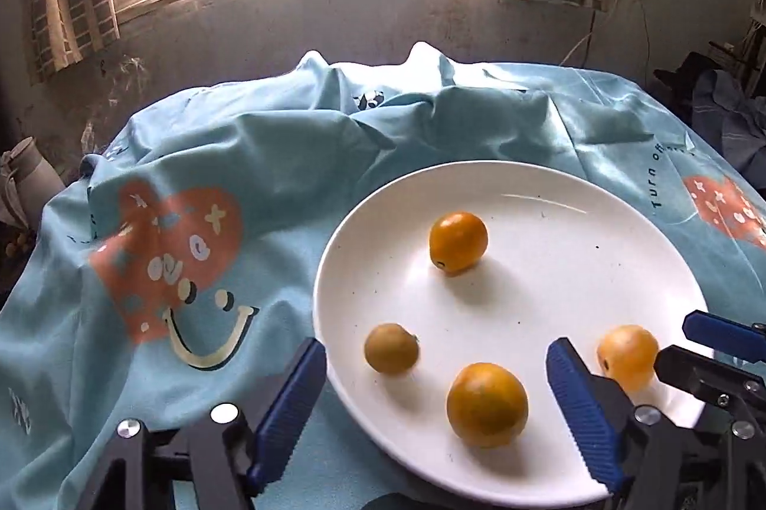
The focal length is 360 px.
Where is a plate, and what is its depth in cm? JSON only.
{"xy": [553, 203], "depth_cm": 29.4}
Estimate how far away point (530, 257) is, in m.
0.260
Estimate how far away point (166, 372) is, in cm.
16.3
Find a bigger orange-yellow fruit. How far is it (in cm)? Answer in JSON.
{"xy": [487, 404], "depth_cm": 14.7}
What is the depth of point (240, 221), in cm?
24.4
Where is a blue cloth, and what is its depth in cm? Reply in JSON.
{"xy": [211, 155], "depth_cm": 22.8}
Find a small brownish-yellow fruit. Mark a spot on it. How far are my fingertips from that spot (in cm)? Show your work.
Where the fingertips would meet: at (434, 340), depth ≈ 13.1 cm
Small brownish-yellow fruit: at (392, 348), depth ≈ 17.4 cm
Ahead = object depth - fingertip depth = 17.4 - 13.1 = 4.3 cm
Right of the fingertips ≈ -2.1 cm
Down from the fingertips ≈ 1.6 cm
Straight-line distance = √(ahead² + right² + down²) = √(4.3² + (-2.1)² + 1.6²) = 5.0 cm
